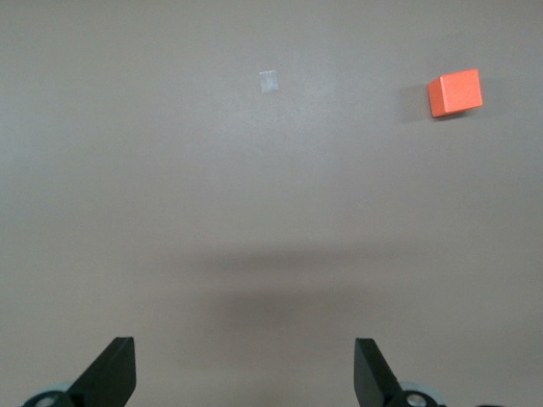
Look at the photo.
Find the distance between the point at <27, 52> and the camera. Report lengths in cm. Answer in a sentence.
From where the picture was taken, the point at <27, 52> is about 56.1 centimetres away.
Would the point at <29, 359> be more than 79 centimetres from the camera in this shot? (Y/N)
N.
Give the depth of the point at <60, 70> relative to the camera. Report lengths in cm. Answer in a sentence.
The camera sees the point at <60, 70> at a depth of 56.1 centimetres.
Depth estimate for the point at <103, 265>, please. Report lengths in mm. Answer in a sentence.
Looking through the camera, the point at <103, 265> is about 586 millimetres away.
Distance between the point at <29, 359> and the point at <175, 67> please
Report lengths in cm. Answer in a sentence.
Measured in 3D, the distance from the point at <29, 359> to the point at <175, 67> is 53.0 centimetres.
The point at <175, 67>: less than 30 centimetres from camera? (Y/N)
N.
